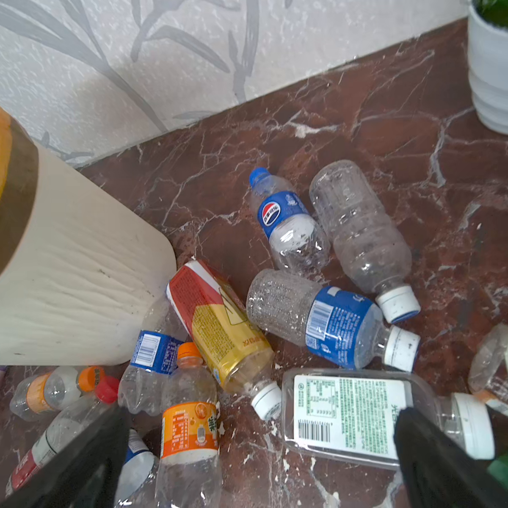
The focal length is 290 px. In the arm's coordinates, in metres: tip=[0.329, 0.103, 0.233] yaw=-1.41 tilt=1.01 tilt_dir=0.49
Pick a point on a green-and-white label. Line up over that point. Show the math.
Green-and-white label: pixel (348, 409)
Going straight down, the gripper lands at: (353, 412)
Gap right in the picture ≈ -0.004 m
Gap up in the picture ≈ 0.002 m
Picture right, in the arm's axes = (cos(yaw), sin(yaw)) = (cos(-1.41), sin(-1.41)) = (0.160, -0.987)
Picture up, in the arm's axes = (-sin(yaw), cos(yaw)) = (0.987, 0.160)
Move = gap right × picture right + gap up × picture up = -0.004 × (0.160, -0.987) + 0.002 × (0.987, 0.160) = (0.001, 0.004) m
Target = tip + move = (0.329, 0.103) + (0.001, 0.004) = (0.330, 0.107) m
Distance to move = √(0.001² + 0.004²) = 0.004 m
Already lined up (within 0.02 m)? 0.004 < 0.02, so yes
